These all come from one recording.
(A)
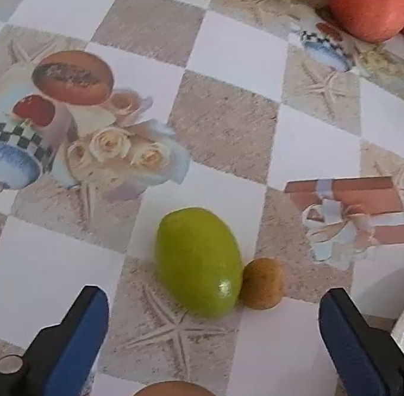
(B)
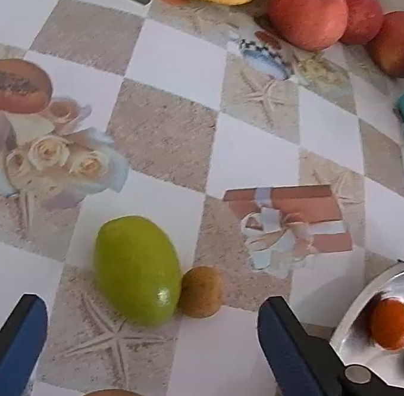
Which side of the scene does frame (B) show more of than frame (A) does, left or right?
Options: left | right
right

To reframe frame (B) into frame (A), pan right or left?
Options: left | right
left

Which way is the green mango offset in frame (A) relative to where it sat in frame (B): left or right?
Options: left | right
right

